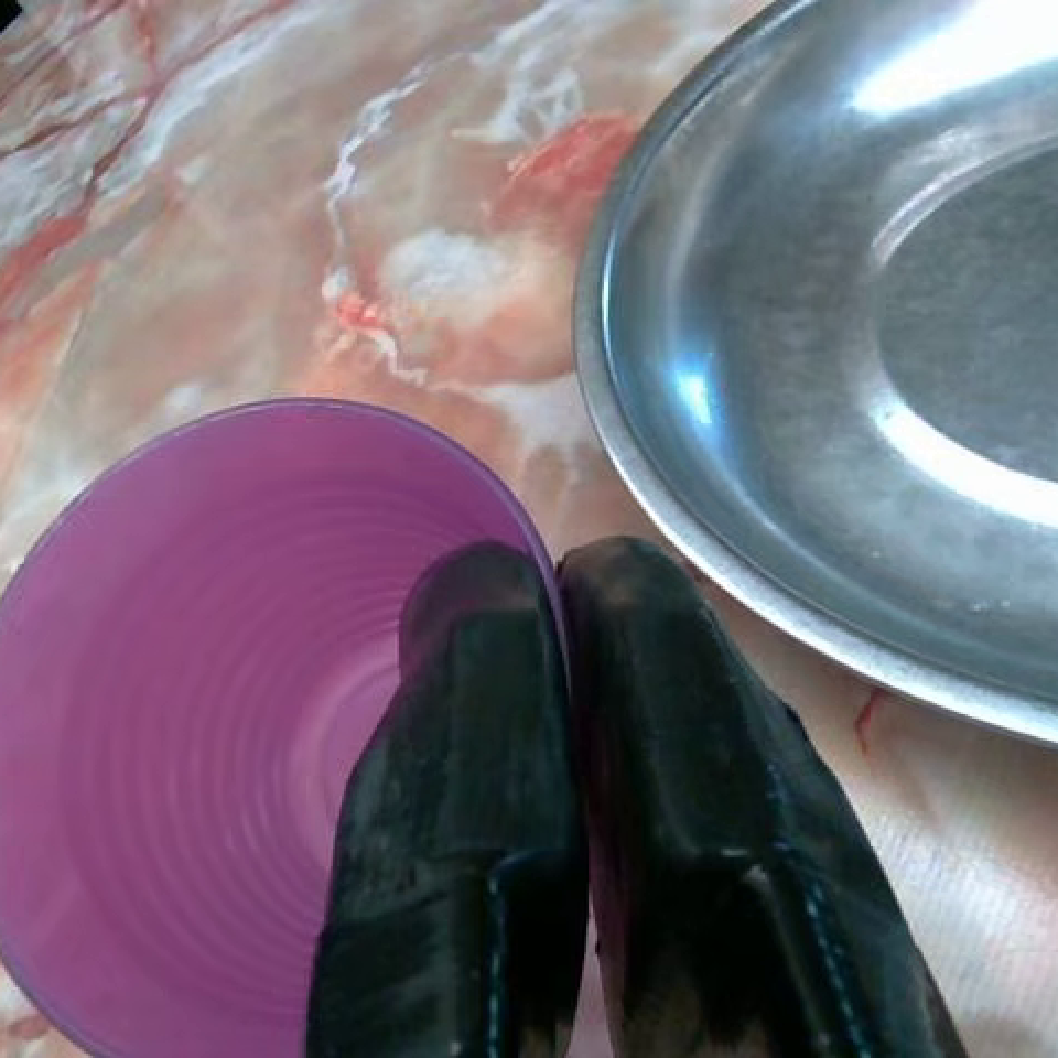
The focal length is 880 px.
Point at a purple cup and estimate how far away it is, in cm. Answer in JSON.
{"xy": [217, 706], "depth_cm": 15.0}
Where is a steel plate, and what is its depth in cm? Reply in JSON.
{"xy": [889, 329], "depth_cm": 18.2}
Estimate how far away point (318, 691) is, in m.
0.163
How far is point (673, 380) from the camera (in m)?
0.181
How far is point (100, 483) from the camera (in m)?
0.129
